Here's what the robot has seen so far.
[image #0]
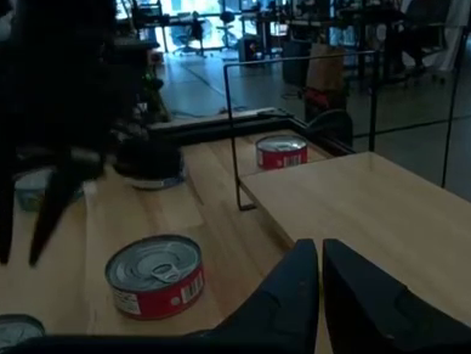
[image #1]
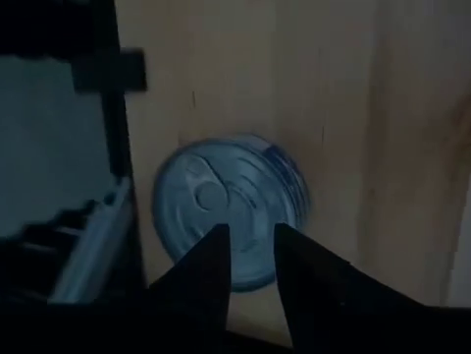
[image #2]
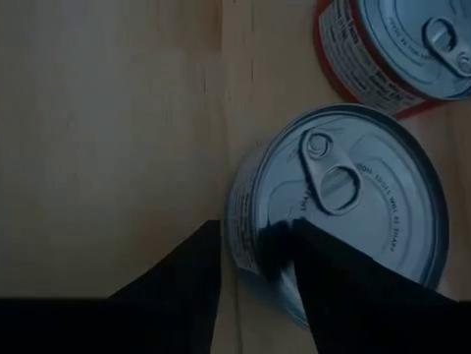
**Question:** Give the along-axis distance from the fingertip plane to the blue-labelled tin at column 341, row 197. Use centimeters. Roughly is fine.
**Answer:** around 1 centimeter

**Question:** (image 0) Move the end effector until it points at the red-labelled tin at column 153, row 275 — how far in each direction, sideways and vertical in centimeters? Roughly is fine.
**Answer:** 12 centimeters to the left, 13 centimeters down

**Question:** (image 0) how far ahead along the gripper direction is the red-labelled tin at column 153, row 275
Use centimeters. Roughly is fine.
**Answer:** around 20 centimeters

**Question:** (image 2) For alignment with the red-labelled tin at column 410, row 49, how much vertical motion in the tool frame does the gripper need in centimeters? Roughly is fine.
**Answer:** 6 centimeters up

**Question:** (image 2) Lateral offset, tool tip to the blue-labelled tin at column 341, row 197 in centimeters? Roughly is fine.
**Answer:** 3 centimeters to the right

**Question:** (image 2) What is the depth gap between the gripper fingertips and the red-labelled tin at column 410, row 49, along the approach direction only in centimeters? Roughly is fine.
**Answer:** around 5 centimeters

